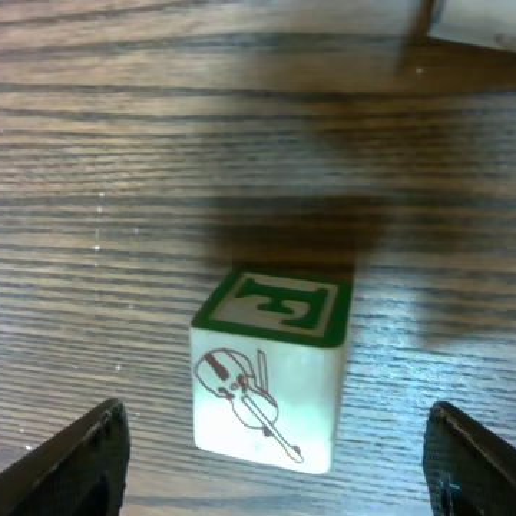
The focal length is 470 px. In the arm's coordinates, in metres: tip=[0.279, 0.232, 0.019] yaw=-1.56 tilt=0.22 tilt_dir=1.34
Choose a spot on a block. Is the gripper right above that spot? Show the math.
Block: pixel (270, 323)
Where the gripper would land: (273, 426)
Error right in the image ≈ -0.002 m
Error up in the image ≈ 0.022 m
Image right, in the arm's axes = (cos(yaw), sin(yaw)) = (cos(-1.56), sin(-1.56)) = (0.011, -1.000)
Image up, in the arm's axes = (-sin(yaw), cos(yaw)) = (1.000, 0.011)
Move = error right × image right + error up × image up = -0.002 × (0.011, -1.000) + 0.022 × (1.000, 0.011) = (0.022, 0.002) m
Target = tip + move = (0.279, 0.232) + (0.022, 0.002) = (0.301, 0.234) m
Length of the move = √(0.022² + 0.002²) = 0.022 m
Lined up (within 0.02 m)? 0.022 ≥ 0.02, so no
